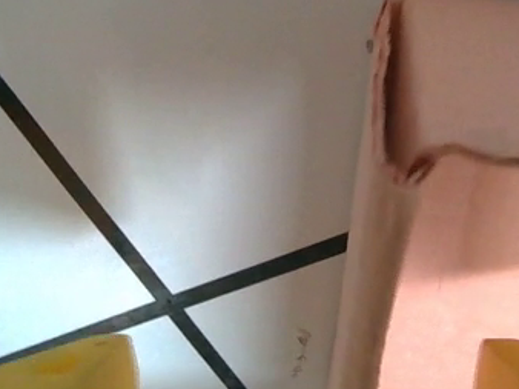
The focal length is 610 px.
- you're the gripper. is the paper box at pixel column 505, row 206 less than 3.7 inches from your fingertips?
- Yep.
